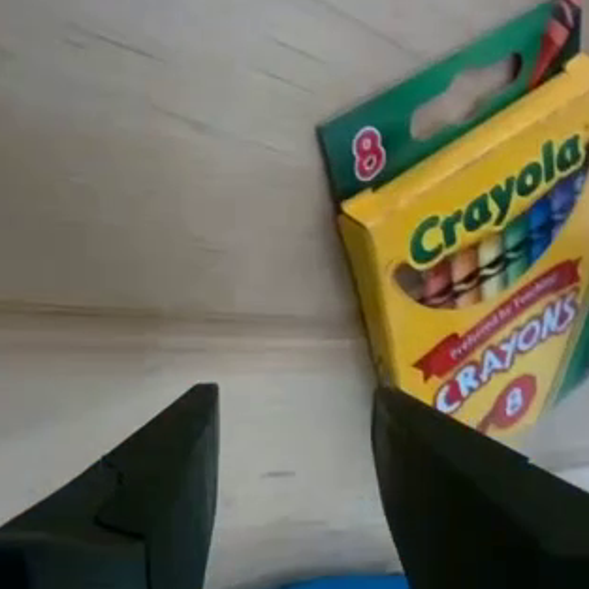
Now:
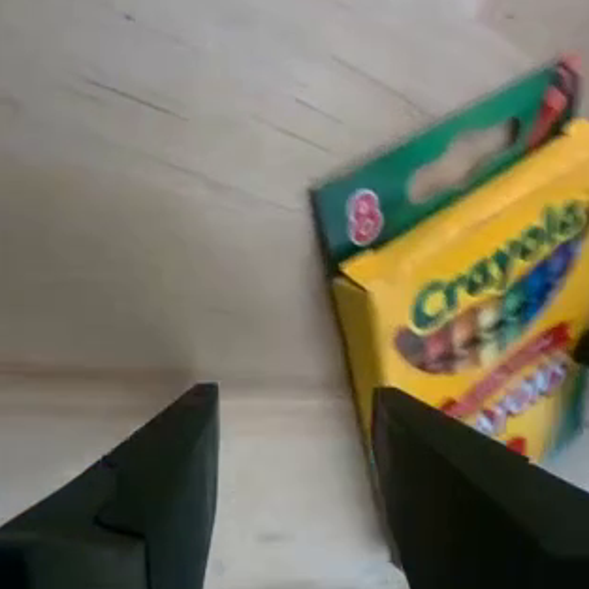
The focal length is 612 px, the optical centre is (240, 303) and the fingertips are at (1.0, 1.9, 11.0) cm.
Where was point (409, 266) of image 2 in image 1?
[408, 202]
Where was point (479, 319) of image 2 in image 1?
[479, 255]
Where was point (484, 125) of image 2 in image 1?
[485, 61]
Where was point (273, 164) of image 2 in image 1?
[256, 106]
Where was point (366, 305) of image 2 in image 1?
[365, 242]
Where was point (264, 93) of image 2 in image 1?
[242, 37]
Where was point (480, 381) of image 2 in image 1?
[485, 316]
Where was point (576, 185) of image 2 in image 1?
[576, 120]
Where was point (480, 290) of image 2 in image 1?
[478, 226]
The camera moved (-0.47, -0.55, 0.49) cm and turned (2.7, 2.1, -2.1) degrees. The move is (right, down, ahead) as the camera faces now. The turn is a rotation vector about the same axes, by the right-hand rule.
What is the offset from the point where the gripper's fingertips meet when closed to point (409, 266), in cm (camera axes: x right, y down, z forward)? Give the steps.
Same point in image 1: (408, 202)
Lens distortion: small
Without the rotation = (408, 202) rotated by (-2.7, -2.1, 2.1) degrees = (386, 238)
Parallax in y = 238 − 266 = -28 px
Pixels from centre = 238 − 303 = -65 px
Depth = (focal length × move down − pixels from centre × move ahead) ÷ parallax = (612 × (-0.55) − (-65) × 0.49) ÷ (-28) = (-336.6 − (-31.85)) ÷ (-28) = -304.75 ÷ (-28) = 10.9 cm
Right of the camera = (x − centre x) × depth ÷ focal length = (409 − 240) × 10.9 ÷ 612 = 3.0 cm
Down from the camera = (y − centre y) × depth ÷ focal length = (266 − 303) × 10.9 ÷ 612 = -0.7 cm
Offset = (right, down, depth) − fingertips = (3.0, -0.7, 10.9) − (1.0, 1.9, 11.0) = (2.0, -2.6, -0.1) cm
If I closed now, would that point be between the fingertips? no
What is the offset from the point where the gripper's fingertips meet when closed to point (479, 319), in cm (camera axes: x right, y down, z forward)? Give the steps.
Same point in image 1: (479, 255)
Lens distortion: small
Without the rotation = (479, 255) rotated by (-2.7, -2.1, 2.1) degrees = (454, 293)
Parallax in y = 293 − 319 = -26 px
Pixels from centre = 293 − 303 = -10 px
Depth = (focal length × move down − pixels from centre × move ahead) ÷ parallax = (612 × (-0.55) − (-10) × 0.49) ÷ (-26) = (-336.6 − (-4.9)) ÷ (-26) = -331.7 ÷ (-26) = 12.8 cm
Right of the camera = (x − centre x) × depth ÷ focal length = (479 − 240) × 12.8 ÷ 612 = 5.0 cm
Down from the camera = (y − centre y) × depth ÷ focal length = (319 − 303) × 12.8 ÷ 612 = 0.3 cm
Offset = (right, down, depth) − fingertips = (5.0, 0.3, 12.8) − (1.0, 1.9, 11.0) = (4.0, -1.6, 1.8) cm
If I closed now, would that point be between the fingertips? no
